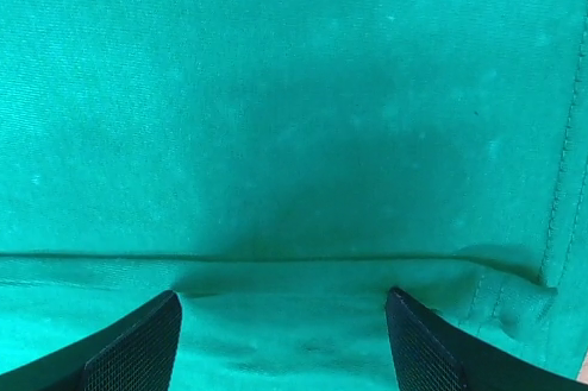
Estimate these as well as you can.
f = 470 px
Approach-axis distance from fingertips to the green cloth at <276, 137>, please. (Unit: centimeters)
Roughly 2.3 centimeters ahead of the tips.
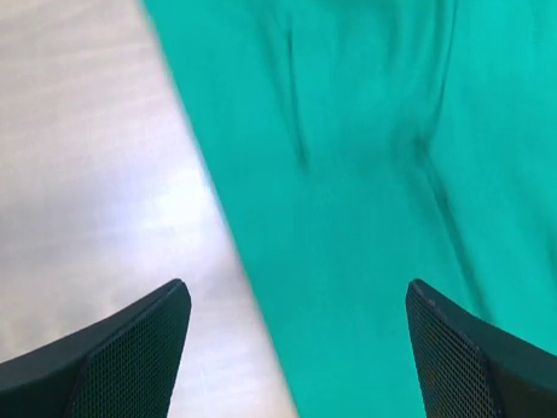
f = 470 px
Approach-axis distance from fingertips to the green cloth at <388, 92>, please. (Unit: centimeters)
Roughly 15.7 centimeters ahead of the tips.
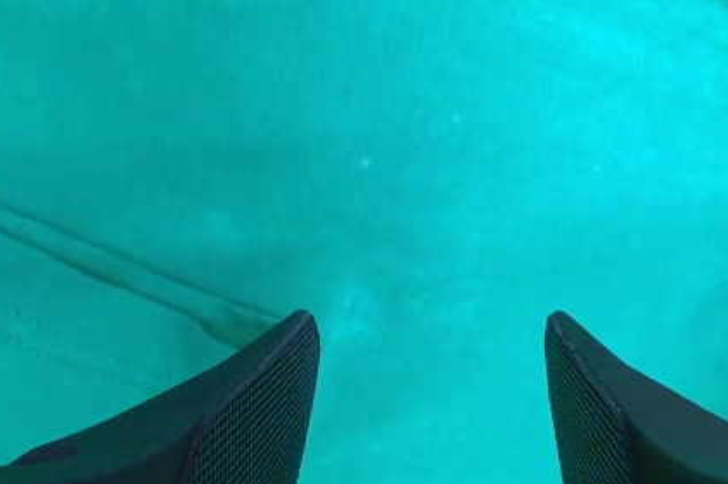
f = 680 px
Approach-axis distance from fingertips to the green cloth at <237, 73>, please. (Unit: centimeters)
Roughly 7.2 centimeters ahead of the tips.
